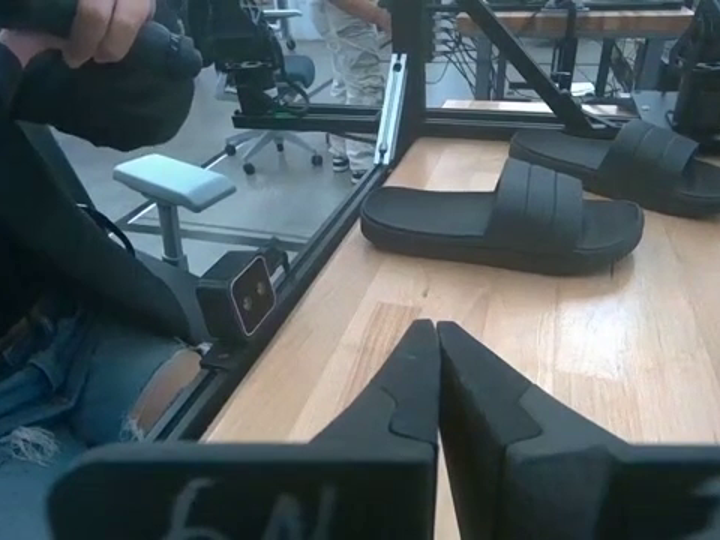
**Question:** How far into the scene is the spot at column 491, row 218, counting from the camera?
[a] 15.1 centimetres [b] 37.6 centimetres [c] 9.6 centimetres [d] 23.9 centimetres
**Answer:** b

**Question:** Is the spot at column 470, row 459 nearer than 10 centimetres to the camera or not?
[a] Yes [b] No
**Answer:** a

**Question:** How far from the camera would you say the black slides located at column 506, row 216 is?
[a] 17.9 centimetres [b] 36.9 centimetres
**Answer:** b

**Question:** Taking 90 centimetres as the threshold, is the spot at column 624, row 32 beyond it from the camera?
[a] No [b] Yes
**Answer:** b

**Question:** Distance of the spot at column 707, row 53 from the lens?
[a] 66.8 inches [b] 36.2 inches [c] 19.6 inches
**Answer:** c

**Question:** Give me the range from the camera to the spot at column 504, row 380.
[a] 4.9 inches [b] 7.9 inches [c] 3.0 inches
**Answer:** c

